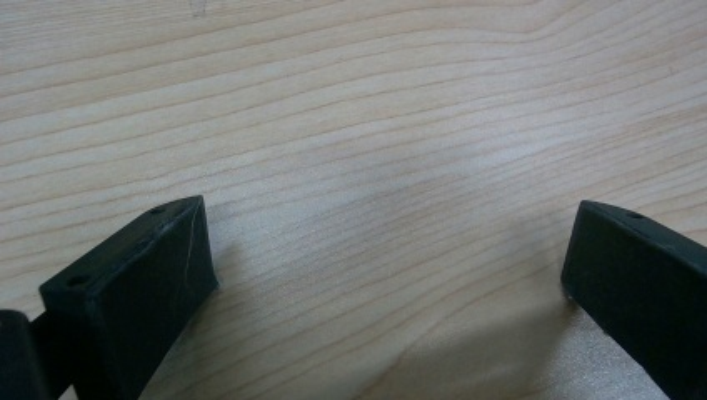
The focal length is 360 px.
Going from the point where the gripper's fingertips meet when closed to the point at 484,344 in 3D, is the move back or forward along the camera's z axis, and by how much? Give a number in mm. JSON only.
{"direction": "back", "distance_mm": 20}

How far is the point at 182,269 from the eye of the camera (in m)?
0.074

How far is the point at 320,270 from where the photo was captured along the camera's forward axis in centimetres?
10.1

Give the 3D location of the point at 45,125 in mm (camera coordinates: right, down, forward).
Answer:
(-102, -25, 119)

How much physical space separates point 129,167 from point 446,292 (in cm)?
10.3

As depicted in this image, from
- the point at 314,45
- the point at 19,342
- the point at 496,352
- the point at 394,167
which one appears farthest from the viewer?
the point at 314,45

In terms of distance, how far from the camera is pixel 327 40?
5.29 inches

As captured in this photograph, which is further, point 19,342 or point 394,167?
point 394,167

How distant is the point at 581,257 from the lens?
0.079m

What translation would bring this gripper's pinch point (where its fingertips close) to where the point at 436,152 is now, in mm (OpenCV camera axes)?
(17, -23, 2)

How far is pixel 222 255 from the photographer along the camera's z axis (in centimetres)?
10.2

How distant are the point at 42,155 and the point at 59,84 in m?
0.029

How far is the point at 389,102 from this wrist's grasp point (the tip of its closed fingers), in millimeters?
42

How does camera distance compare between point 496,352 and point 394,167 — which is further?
point 394,167

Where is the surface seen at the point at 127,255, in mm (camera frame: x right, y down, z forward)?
(-38, 9, 60)

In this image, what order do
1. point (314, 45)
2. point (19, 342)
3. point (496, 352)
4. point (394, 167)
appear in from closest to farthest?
point (19, 342) < point (496, 352) < point (394, 167) < point (314, 45)

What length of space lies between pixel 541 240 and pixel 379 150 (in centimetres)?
5.5

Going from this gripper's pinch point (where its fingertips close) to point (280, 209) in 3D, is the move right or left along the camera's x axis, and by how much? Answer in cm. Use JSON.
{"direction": "left", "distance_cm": 3.1}

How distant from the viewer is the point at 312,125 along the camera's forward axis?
4.70 inches

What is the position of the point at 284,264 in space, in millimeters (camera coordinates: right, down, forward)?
(-19, 18, 102)

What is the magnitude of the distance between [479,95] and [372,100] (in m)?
0.037

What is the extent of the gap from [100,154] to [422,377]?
117 millimetres

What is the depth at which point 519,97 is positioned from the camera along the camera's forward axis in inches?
4.89

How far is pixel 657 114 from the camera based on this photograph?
12.2 centimetres

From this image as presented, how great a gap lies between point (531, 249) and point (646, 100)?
0.073 meters

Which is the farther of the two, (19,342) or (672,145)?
(672,145)

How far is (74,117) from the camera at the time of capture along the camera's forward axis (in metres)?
0.120
